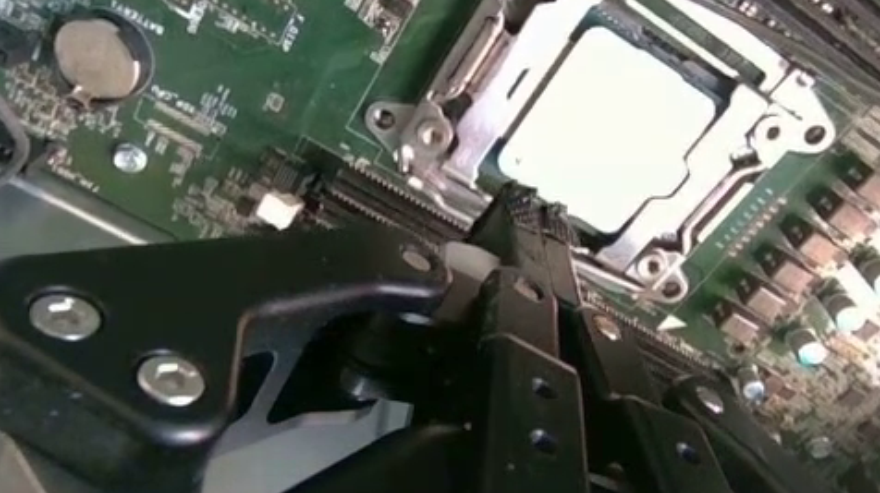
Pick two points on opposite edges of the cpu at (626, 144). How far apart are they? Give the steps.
True size ≈ 4.1 cm
Edge pixels: (543, 92), (679, 177)
Size in the image = √((679 − 543)² + (177 − 92)²) = 160 px
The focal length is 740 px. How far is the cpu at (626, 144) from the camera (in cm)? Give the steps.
Depth = focal length × true size / size in the image = 740 × 4.1 / 160 = 19.0 cm
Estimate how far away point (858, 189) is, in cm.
18.7
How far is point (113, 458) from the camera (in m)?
0.066
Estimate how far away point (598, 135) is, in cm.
17.9
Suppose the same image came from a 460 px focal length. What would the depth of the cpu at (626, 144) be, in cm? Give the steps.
Depth = focal length × true size / size in the image = 460 × 4.1 / 160 = 11.8 cm
